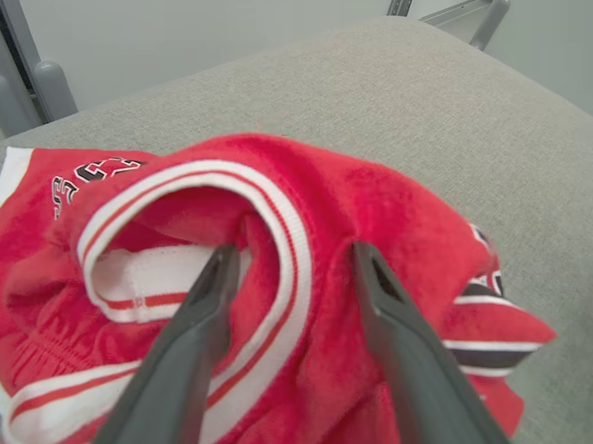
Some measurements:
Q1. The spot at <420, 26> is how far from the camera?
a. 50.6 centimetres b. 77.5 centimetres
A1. a

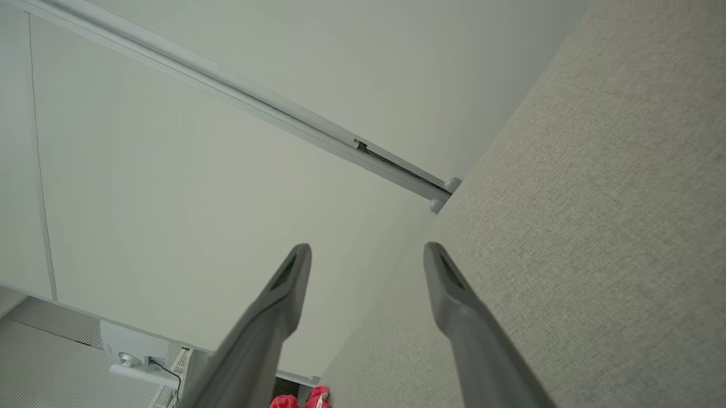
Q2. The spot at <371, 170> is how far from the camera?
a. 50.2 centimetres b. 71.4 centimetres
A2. b

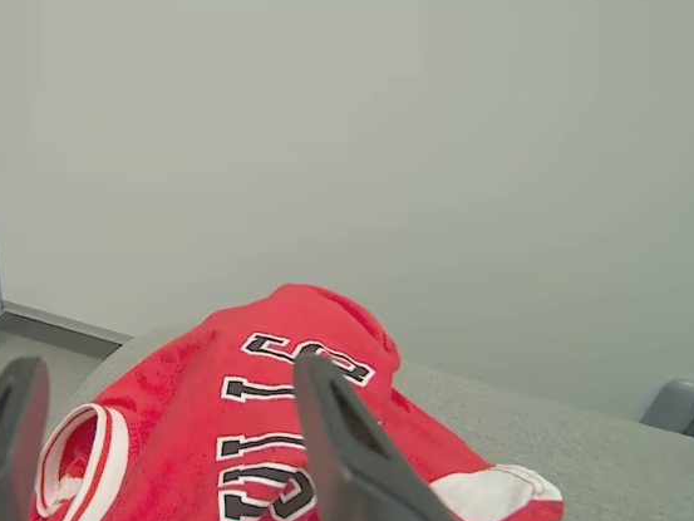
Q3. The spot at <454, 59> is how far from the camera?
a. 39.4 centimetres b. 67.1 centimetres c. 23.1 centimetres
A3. b

